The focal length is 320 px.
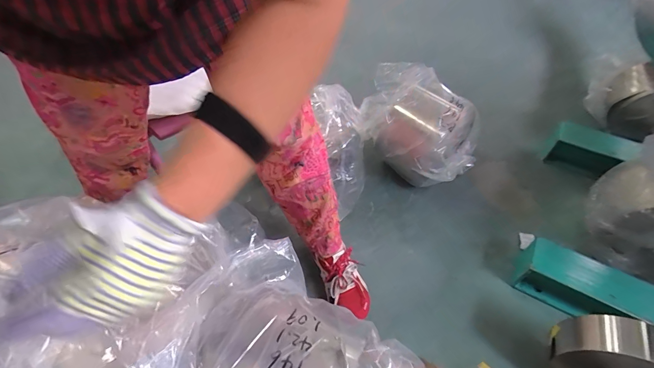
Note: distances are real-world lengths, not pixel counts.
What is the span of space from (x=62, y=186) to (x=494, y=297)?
203.5 cm

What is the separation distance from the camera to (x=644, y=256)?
715 mm

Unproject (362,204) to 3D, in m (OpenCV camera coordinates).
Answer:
(0.109, 0.064, 0.989)

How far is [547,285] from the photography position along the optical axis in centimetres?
77.9

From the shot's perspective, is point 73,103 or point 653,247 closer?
point 73,103

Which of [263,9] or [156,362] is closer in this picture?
[263,9]

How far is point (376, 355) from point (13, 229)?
592mm

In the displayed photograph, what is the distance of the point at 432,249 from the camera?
891mm

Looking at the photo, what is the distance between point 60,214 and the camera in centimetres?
57.9

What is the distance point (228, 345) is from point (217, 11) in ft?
1.333

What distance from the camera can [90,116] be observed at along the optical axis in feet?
1.903

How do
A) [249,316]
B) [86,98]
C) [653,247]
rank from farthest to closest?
[653,247] → [86,98] → [249,316]

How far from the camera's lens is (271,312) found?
0.423 meters

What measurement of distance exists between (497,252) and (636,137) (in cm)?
53.1

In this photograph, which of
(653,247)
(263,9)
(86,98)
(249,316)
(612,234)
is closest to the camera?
(263,9)

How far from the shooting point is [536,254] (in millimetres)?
750

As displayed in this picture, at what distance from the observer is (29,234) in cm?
52.4

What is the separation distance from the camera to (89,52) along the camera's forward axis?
422mm

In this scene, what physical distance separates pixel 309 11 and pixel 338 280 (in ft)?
2.010

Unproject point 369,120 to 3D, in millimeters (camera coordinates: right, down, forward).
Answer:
(128, -192, 984)

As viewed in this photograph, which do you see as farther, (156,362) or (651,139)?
(651,139)

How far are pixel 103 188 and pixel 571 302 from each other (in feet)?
3.749

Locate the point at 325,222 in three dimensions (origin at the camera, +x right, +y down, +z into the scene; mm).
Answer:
(-3, 84, 703)
